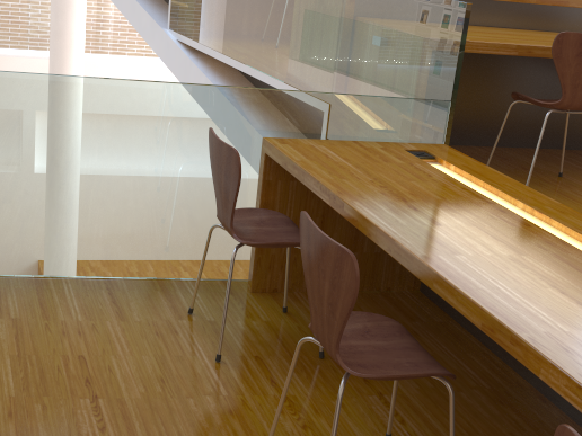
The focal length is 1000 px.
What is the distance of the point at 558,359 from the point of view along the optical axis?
1970 mm

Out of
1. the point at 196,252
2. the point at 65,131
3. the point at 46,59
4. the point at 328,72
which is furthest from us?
the point at 46,59

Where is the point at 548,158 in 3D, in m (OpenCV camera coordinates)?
(1.31, -0.30, 5.16)

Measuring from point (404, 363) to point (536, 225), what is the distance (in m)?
0.74

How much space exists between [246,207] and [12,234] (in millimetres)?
904

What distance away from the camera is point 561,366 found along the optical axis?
6.35 ft

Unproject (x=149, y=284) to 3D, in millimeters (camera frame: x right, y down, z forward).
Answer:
(-547, 257, 3842)

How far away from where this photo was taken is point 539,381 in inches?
129

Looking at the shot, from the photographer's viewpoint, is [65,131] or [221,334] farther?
[65,131]

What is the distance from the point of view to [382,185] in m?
3.22

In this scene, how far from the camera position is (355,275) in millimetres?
2183

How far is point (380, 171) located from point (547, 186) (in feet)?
4.62

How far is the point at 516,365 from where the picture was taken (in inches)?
134

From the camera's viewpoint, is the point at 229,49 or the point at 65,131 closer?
the point at 65,131

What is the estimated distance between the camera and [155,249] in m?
3.86

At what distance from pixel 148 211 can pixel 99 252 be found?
25 cm

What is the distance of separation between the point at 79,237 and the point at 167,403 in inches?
42.7

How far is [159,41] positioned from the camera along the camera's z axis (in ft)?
24.9

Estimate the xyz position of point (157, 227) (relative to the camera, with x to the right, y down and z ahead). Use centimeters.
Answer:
(-51, 4, 384)

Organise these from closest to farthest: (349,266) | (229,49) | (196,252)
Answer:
(349,266) < (196,252) < (229,49)

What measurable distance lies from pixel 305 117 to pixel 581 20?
7.06 ft

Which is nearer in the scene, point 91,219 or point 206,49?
point 91,219

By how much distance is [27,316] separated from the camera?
134 inches
